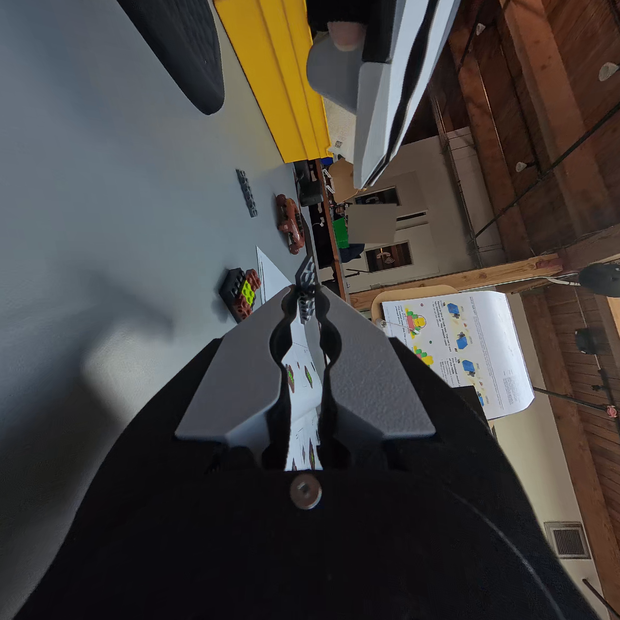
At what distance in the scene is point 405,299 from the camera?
599 millimetres

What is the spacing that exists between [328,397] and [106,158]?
140 millimetres

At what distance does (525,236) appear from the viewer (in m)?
3.815

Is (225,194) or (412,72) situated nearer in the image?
(412,72)

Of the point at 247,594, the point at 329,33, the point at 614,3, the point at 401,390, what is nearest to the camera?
the point at 247,594

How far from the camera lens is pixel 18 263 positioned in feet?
0.258

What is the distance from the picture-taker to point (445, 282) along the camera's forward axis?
9.144ft

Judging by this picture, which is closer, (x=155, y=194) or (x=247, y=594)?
(x=247, y=594)

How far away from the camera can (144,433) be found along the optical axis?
64mm

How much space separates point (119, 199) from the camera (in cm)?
12.0

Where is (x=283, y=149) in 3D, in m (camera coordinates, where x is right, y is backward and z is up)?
(-0.053, -0.514, 0.316)

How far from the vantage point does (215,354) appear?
8.8 centimetres

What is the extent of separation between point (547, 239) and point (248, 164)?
4575 millimetres

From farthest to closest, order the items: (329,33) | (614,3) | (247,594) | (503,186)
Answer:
1. (503,186)
2. (614,3)
3. (329,33)
4. (247,594)

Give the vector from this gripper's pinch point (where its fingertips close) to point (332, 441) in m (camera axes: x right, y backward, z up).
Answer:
(0.031, -0.181, -0.182)

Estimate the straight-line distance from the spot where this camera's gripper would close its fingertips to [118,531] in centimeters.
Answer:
12.3

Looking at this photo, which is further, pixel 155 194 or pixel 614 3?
pixel 614 3

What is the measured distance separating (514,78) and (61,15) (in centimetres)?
534.0

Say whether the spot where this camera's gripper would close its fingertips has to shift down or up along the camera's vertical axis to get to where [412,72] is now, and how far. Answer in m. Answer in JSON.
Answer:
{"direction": "up", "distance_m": 0.125}

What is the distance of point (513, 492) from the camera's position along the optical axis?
0.175 feet

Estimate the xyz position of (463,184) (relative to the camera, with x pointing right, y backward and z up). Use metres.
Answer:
(2.717, -4.613, 2.231)

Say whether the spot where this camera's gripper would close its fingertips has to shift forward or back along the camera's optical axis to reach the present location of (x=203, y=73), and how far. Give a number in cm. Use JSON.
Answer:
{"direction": "forward", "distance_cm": 3.8}

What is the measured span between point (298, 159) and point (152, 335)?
1.737ft

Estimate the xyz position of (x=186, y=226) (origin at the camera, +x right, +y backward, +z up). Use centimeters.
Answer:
(-7.9, -16.6, 5.4)

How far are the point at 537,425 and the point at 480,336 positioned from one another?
170.19 inches

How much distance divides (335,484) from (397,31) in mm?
172

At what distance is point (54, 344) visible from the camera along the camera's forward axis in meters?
0.084
